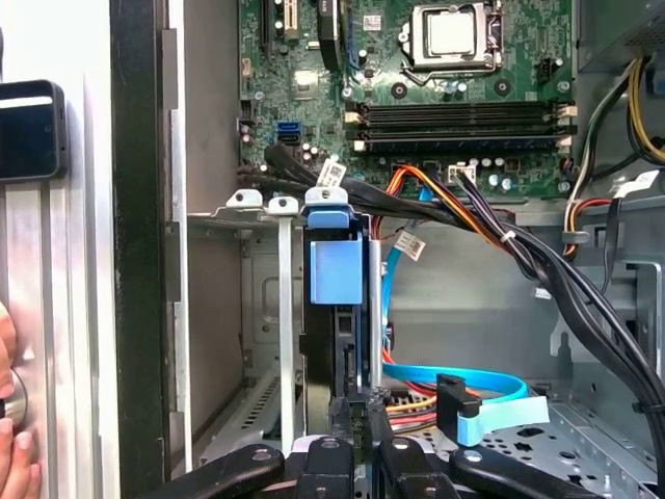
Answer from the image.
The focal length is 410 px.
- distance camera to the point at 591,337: 196 millimetres
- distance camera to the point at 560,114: 281 millimetres
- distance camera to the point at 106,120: 336 millimetres
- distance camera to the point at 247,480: 97 millimetres
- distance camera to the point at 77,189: 339 millimetres
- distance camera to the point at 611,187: 304 millimetres
